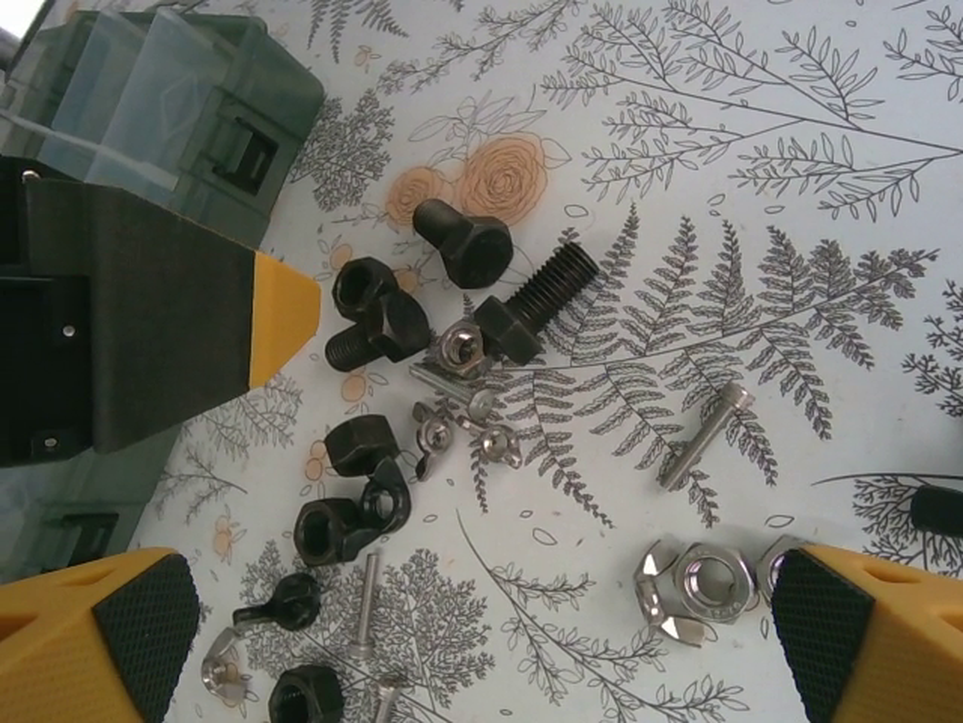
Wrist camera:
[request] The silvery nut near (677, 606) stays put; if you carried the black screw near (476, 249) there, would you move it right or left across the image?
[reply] Right.
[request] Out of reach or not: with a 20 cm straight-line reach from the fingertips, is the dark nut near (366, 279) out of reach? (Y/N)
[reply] N.
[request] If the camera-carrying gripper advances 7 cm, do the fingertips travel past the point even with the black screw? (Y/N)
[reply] N.
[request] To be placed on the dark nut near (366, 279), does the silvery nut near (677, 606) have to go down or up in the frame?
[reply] Up.
